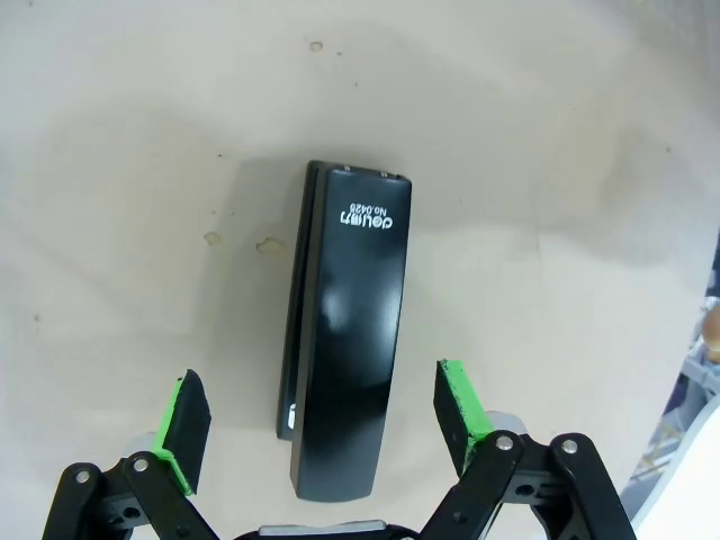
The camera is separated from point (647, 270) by 20 centimetres.
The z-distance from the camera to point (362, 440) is 12 centimetres.
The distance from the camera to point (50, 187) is 12 centimetres.
